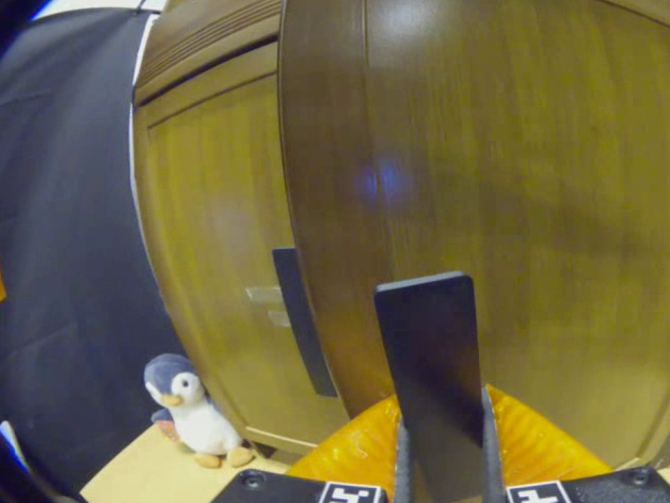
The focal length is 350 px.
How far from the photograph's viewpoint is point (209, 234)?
1.057ft

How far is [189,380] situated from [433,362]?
0.505 meters

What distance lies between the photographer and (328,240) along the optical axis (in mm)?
143

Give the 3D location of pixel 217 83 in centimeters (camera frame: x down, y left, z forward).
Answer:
(-17.2, 12.5, 27.7)

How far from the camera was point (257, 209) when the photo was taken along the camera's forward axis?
0.290m

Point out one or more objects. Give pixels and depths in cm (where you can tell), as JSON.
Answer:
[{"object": "small penguin toy", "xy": [188, 407], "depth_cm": 48.3}, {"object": "door panel", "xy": [531, 188]}]

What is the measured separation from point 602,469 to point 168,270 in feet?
1.342

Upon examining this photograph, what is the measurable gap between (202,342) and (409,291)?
364mm

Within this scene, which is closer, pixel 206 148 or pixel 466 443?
pixel 466 443

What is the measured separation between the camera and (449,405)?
10.6 centimetres

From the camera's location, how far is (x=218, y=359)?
0.393m

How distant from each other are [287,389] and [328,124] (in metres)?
0.329

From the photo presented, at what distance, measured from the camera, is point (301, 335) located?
27.5 cm

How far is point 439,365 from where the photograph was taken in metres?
0.104

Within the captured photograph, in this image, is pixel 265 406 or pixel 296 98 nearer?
pixel 296 98

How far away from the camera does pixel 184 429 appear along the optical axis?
495mm

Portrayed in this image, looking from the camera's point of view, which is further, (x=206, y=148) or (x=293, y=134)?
(x=206, y=148)

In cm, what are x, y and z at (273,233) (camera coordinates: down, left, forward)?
(-1.7, 5.3, 29.0)
